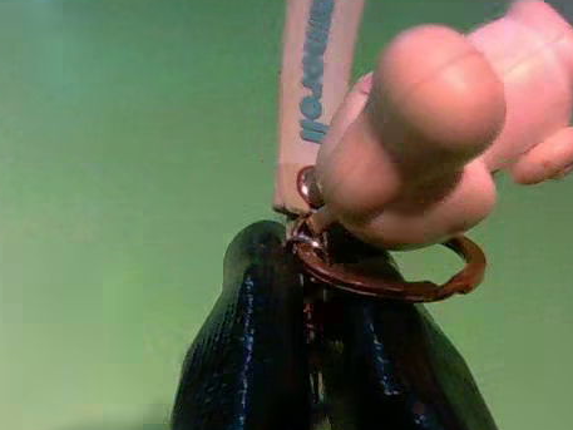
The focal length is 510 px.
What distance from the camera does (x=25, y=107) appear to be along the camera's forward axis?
0.26m

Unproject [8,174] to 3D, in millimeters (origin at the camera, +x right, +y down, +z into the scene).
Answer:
(-126, -18, 223)

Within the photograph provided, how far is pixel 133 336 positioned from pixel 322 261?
123 mm

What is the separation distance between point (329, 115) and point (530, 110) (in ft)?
0.10

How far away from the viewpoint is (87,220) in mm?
211

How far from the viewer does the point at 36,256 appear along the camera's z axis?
19.6 centimetres

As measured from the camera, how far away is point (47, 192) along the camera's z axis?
219mm

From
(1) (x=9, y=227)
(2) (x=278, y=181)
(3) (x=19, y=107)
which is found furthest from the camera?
(3) (x=19, y=107)

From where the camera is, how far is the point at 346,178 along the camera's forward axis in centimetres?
6.6

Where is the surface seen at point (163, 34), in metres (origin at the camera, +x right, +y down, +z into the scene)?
(-0.079, -0.115, 0.319)

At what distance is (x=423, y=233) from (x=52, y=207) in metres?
0.19

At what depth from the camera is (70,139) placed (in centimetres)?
24.4

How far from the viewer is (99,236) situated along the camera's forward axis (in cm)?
20.6

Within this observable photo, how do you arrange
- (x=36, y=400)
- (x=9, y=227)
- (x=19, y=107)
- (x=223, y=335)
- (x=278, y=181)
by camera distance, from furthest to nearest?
(x=19, y=107) > (x=9, y=227) > (x=36, y=400) > (x=278, y=181) > (x=223, y=335)

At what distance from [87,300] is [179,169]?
0.261ft

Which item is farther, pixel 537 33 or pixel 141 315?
pixel 141 315

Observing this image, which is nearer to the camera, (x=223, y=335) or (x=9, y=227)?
(x=223, y=335)

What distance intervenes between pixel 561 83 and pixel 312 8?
4.0cm

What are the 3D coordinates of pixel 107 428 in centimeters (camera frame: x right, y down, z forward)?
(-5.7, 6.7, 15.6)

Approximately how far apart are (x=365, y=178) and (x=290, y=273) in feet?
0.07

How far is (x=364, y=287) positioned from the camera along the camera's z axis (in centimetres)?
7.0

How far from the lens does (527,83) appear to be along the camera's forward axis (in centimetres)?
6.9

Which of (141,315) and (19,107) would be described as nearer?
(141,315)
